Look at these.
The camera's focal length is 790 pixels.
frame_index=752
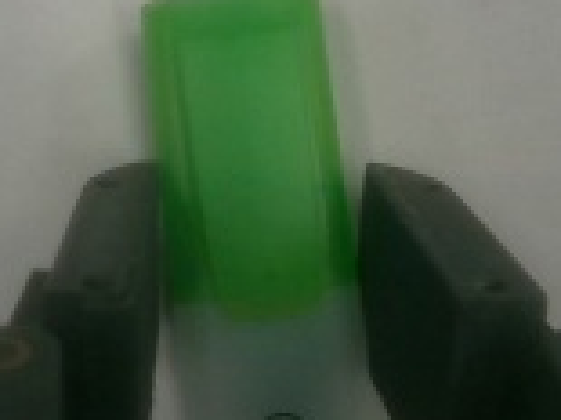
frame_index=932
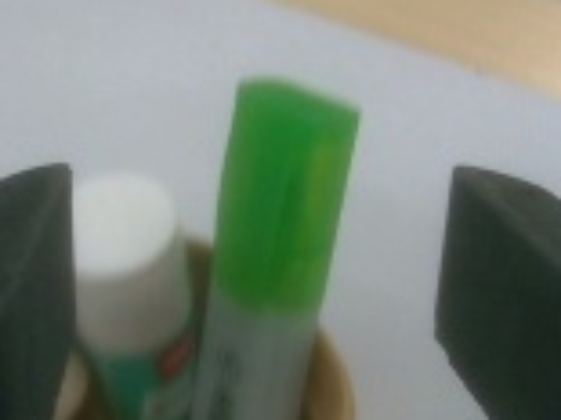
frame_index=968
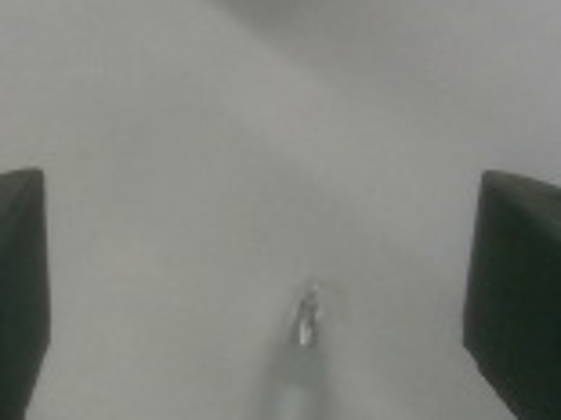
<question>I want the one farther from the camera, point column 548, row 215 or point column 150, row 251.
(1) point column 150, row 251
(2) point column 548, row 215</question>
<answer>1</answer>
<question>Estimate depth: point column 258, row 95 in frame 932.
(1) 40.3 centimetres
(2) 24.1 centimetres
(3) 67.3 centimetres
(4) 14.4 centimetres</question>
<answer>4</answer>
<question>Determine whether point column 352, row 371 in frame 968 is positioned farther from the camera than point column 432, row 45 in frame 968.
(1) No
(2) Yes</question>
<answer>1</answer>
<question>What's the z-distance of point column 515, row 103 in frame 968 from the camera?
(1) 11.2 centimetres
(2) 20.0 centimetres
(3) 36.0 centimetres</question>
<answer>2</answer>
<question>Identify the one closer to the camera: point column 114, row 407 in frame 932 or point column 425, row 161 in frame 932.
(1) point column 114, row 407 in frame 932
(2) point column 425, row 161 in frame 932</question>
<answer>1</answer>
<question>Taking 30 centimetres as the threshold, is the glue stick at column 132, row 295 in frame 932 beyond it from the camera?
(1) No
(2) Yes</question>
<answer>1</answer>
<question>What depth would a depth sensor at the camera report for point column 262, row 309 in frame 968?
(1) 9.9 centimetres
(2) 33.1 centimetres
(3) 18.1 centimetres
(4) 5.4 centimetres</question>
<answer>3</answer>
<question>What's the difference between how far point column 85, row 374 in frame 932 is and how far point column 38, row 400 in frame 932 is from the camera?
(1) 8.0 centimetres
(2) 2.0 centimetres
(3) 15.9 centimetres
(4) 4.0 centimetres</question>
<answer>1</answer>
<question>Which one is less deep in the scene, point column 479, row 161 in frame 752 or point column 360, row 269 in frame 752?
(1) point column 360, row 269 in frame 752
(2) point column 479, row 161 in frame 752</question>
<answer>1</answer>
